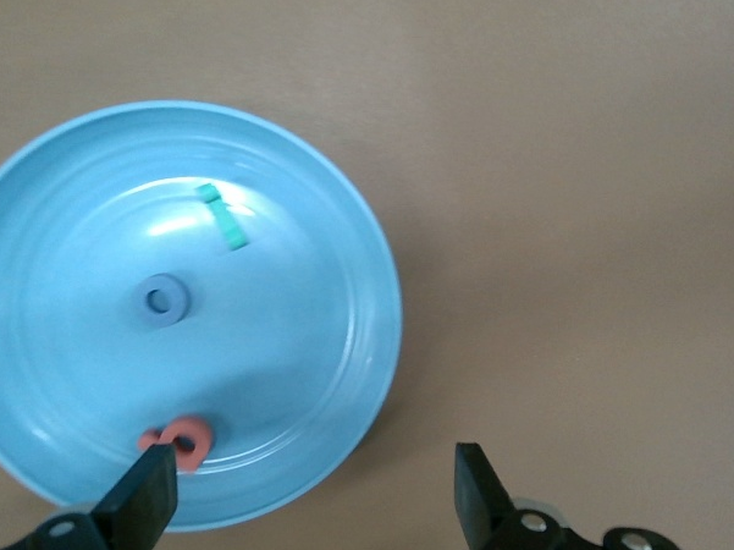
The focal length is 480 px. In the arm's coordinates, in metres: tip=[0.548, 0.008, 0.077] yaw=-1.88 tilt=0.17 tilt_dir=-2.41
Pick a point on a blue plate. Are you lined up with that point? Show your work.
Blue plate: at (200, 196)
Spot straight below the gripper: (304, 373)
Error right in the image ≈ -0.045 m
Error up in the image ≈ 0.088 m
Image right, in the arm's axes = (cos(yaw), sin(yaw)) = (cos(-1.88), sin(-1.88)) = (-0.304, -0.953)
Image up, in the arm's axes = (-sin(yaw), cos(yaw)) = (0.953, -0.304)
Move = error right * image right + error up * image up = -0.045 * (-0.304, -0.953) + 0.088 * (0.953, -0.304) = (0.098, 0.016) m
Goal = tip + move = (0.548, 0.008) + (0.098, 0.016) = (0.646, 0.024) m
Distance to move = sqrt(0.098^2 + 0.016^2) = 0.099 m
Lined up (within 0.02 m)? 0.099 >= 0.02, so no
